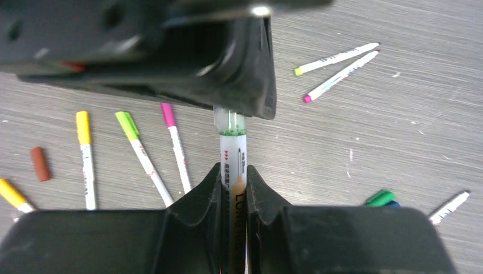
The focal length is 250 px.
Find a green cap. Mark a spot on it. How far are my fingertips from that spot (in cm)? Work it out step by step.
Where the fingertips would meet: pixel (233, 170), depth: about 14.9 cm
Green cap: pixel (123, 115), depth: about 31.0 cm
Ahead = object depth - fingertip depth = 31.0 - 14.9 = 16.1 cm
Right of the fingertips: about -14.3 cm
Down from the fingertips: about -4.9 cm
Straight-line distance = sqrt(ahead^2 + right^2 + down^2) = sqrt(16.1^2 + (-14.3)^2 + (-4.9)^2) = 22.1 cm
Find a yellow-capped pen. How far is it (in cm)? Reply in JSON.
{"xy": [14, 197], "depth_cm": 29.3}
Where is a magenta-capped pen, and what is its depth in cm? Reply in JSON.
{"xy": [166, 109], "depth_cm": 31.4}
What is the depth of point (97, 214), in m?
0.03
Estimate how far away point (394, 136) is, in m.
0.34
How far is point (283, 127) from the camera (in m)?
0.33
